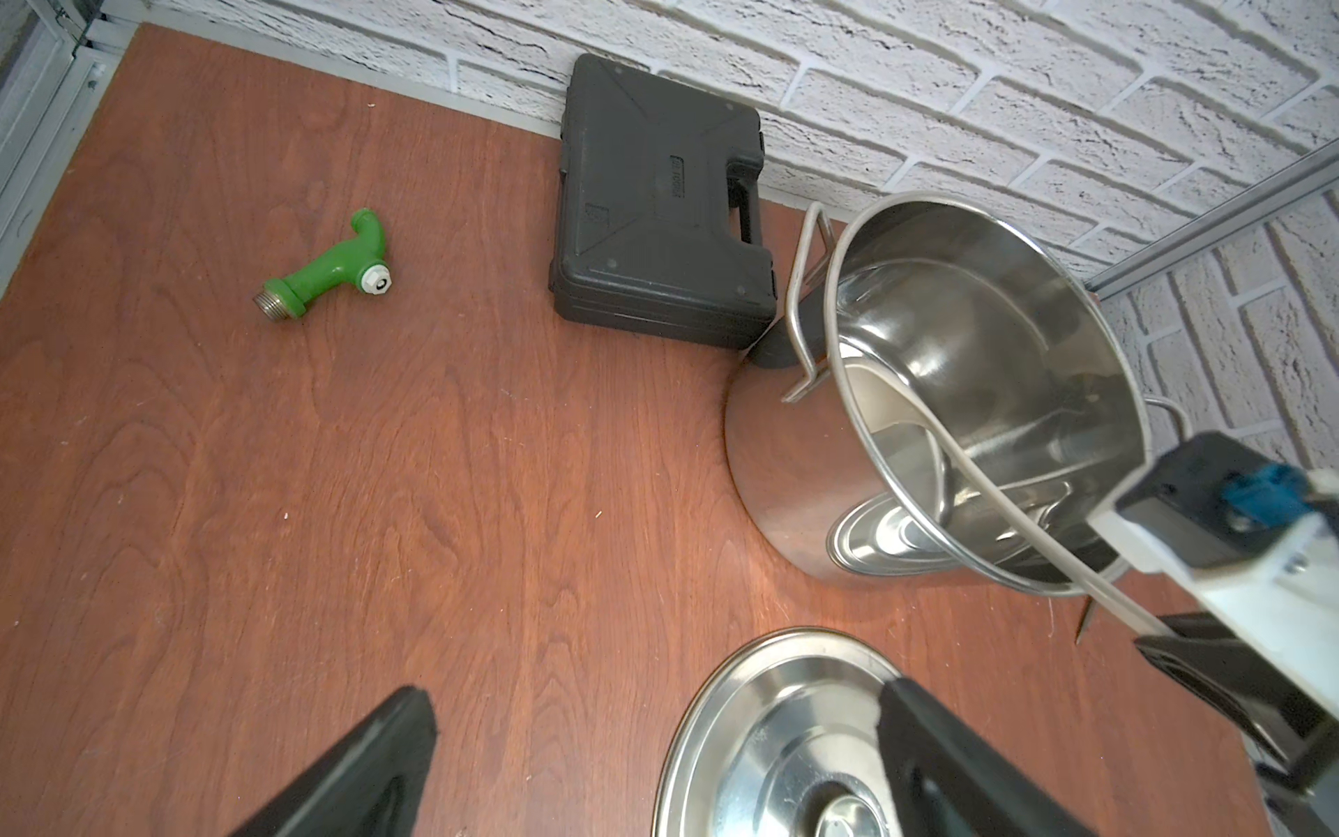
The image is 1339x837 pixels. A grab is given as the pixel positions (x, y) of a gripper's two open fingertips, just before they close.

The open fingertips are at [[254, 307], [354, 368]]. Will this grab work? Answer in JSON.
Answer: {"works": false, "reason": "slips"}

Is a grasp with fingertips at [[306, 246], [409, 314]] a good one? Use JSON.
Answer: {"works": true}

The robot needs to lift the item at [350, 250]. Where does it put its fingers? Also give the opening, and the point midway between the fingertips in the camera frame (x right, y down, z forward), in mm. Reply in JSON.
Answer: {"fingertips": [[304, 261], [399, 308]], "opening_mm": 73, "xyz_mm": [-232, -104, 356]}

